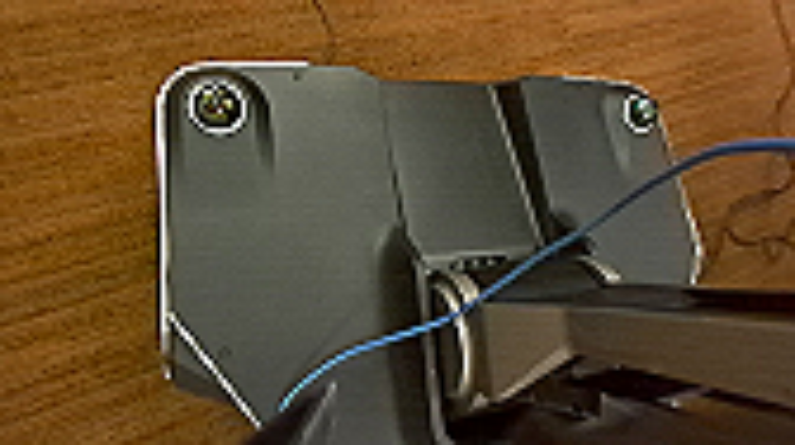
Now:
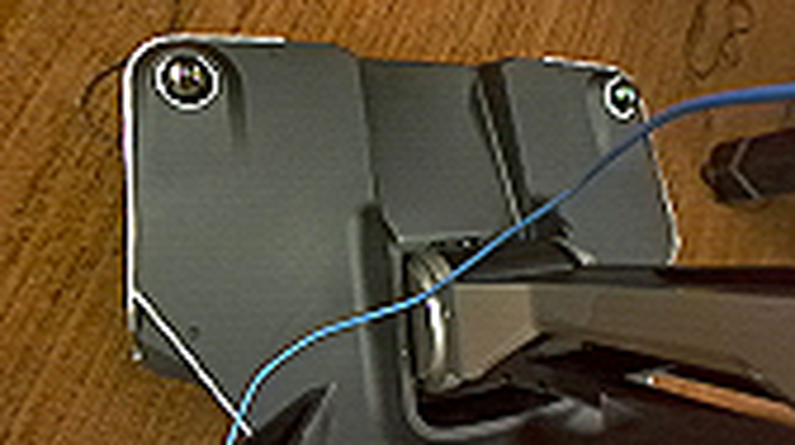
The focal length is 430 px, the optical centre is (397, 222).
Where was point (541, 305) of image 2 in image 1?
[575, 328]
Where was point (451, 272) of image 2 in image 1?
[480, 294]
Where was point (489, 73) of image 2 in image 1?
[508, 92]
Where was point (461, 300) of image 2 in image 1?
[491, 321]
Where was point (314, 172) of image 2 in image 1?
[340, 194]
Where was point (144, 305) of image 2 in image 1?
[177, 327]
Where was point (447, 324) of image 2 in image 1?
[476, 344]
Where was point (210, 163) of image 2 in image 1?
[240, 187]
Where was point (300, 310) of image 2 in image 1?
[329, 330]
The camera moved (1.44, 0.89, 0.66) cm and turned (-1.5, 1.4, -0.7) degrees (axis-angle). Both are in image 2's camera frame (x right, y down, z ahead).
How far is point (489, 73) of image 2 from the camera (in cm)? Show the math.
Same point in image 1: (508, 92)
Lens distortion: small
Corrected for the turn = (508, 92) rotated by (1.5, -1.4, 0.7) degrees = (499, 82)
Parallax in x = 499 - 489 = 10 px
Pixels from centre = 499 - 397 = 102 px
Depth = (focal length * move right - pixels from centre * move ahead) / parallax = (430 * 1.44 - 102 * 0.66) / 10 = (619.2 - 67.32) / 10 = 551.88 / 10 = 55.2 cm
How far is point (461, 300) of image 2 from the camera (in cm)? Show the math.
Same point in image 1: (491, 321)
Lens distortion: small
Corrected for the turn = (491, 321) rotated by (1.5, -1.4, 0.7) degrees = (478, 310)
Parallax in x = 478 - 461 = 17 px
Pixels from centre = 478 - 397 = 81 px
Depth = (focal length * move right - pixels from centre * move ahead) / parallax = (430 * 1.44 - 81 * 0.66) / 17 = (619.2 - 53.46) / 17 = 565.74 / 17 = 33.3 cm
